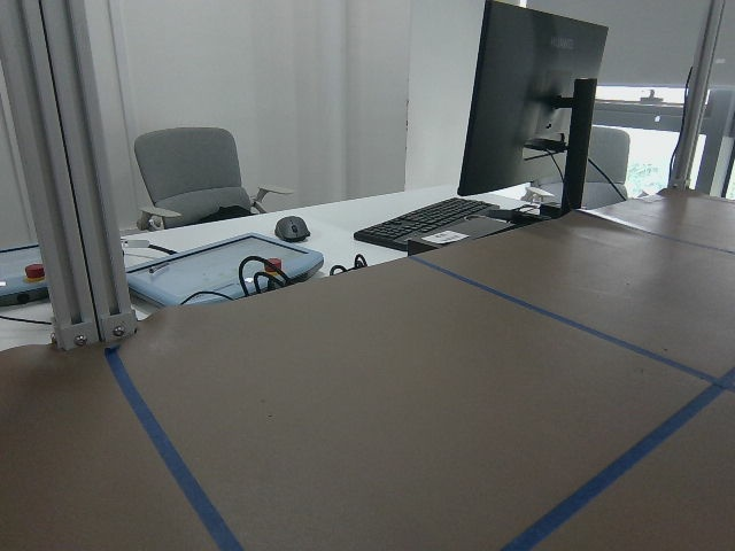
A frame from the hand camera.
**At which pixel can you see a pendant, and how far away, in inches? Write "skip" for anything that's not in the picture.**
219,265, 35.9 inches

**Depth reading at the spot at pixel 430,465? (Unit: inches)**
14.0 inches.

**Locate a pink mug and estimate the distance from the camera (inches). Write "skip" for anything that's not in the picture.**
skip

